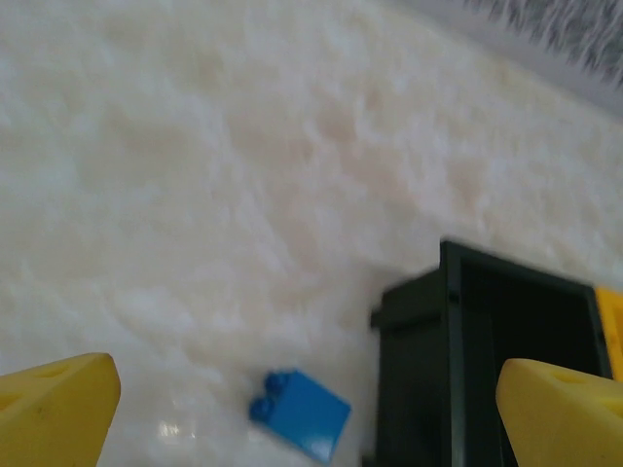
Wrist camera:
Which way is the small blue brick from the hand, and how far along each of the hand's axes? Round it. Answer: Left: 1 centimetre, then down: 9 centimetres, then forward: 7 centimetres
Would you need to slide right to line up with the black bin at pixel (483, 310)? Answer yes or no. Answer: Yes
How far is the black bin beyond where the jaws currently end, along the gripper axis? Round it. Answer: 17 centimetres
